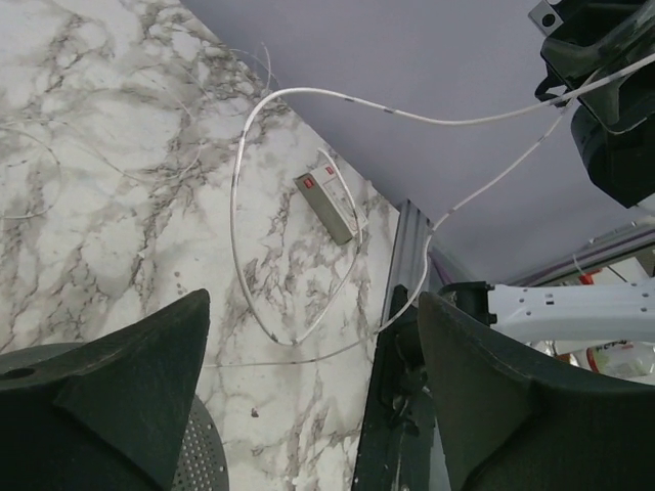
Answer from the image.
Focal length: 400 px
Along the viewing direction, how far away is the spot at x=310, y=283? Around 0.516 metres.
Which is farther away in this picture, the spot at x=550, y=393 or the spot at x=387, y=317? The spot at x=387, y=317.
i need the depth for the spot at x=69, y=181 Around 0.360 metres.
